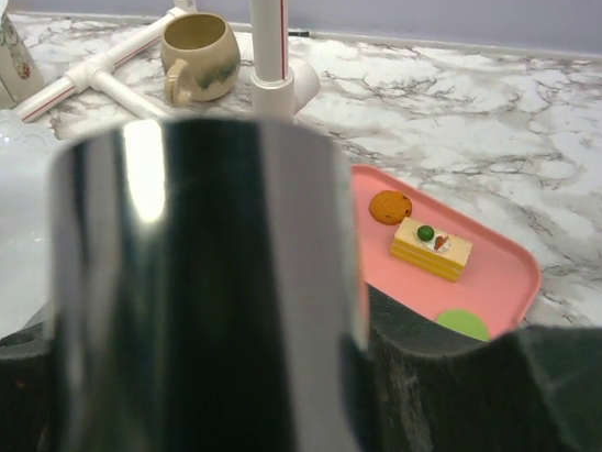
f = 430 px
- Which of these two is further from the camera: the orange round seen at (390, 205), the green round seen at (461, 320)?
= orange round
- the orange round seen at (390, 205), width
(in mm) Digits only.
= 42
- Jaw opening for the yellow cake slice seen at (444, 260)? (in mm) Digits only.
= 39
